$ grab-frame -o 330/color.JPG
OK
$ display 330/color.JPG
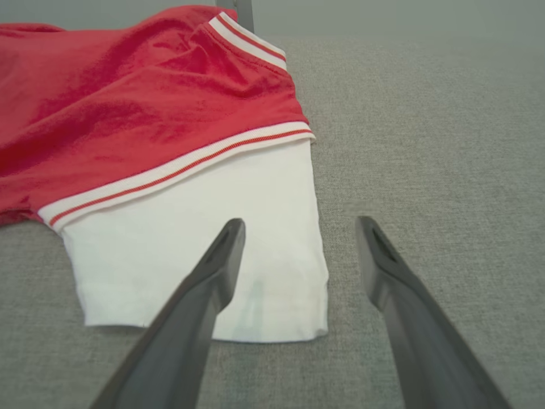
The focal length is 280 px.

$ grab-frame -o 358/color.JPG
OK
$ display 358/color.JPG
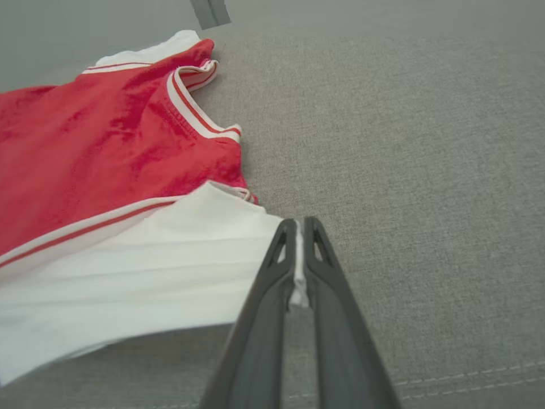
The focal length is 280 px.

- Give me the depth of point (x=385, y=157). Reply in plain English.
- The camera depth at point (x=385, y=157) is 18.0 cm.
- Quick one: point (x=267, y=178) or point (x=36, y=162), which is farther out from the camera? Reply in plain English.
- For point (x=36, y=162) versus point (x=267, y=178), the deeper object is point (x=36, y=162).
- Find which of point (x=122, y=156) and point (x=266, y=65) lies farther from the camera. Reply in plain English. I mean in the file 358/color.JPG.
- Between point (x=122, y=156) and point (x=266, y=65), the object deeper in the scene is point (x=266, y=65).
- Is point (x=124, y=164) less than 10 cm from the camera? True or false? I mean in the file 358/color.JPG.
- False
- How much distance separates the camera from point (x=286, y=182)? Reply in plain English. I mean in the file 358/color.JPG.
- Along the camera's viewing axis, point (x=286, y=182) is 18.6 cm out.
